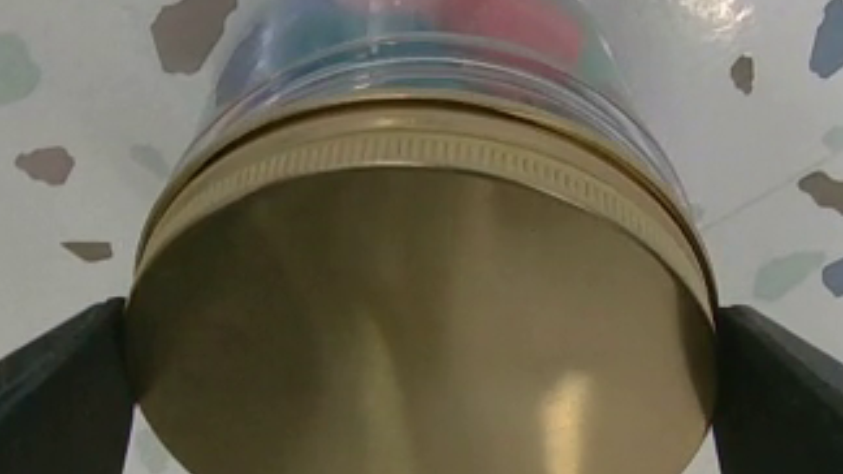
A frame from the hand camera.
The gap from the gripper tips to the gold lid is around 19 millimeters.
